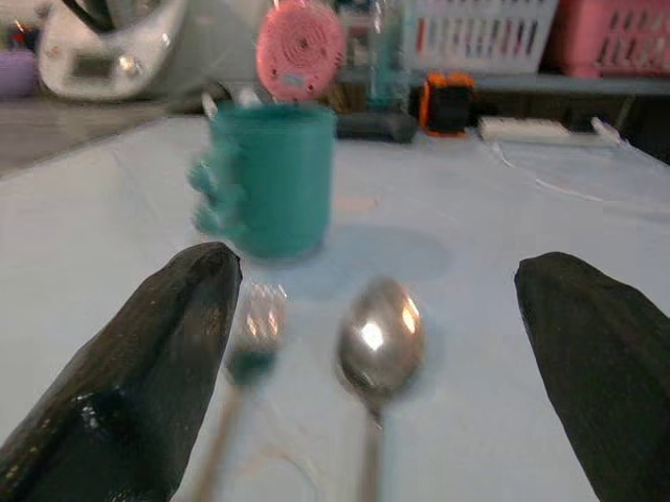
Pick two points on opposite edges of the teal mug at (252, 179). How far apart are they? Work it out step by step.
Physical size ~ 8.3 cm
Opposite edges: (189, 175), (329, 184)
Size in the image = sqrt((329 - 189)**2 + (184 - 175)**2) = 140 px
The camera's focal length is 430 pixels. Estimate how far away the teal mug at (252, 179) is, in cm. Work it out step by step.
Distance = focal length * physical size / size in the image = 430 * 8.3 / 140 = 25.5 cm
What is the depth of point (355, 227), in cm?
33.9
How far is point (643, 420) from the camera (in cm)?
6.2
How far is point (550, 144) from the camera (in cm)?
59.3
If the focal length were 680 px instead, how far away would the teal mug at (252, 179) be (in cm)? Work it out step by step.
Distance = focal length * physical size / size in the image = 680 * 8.3 / 140 = 40.3 cm
